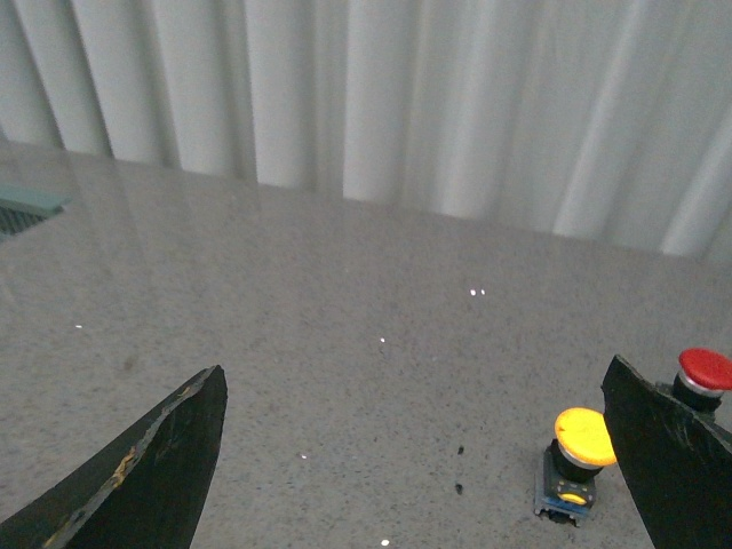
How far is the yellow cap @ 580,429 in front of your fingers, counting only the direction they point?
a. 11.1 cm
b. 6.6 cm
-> a
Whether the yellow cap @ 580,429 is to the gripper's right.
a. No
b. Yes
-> b
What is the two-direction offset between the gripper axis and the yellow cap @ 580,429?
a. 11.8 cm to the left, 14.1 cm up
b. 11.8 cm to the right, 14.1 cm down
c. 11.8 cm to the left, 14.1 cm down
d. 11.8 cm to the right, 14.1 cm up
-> b
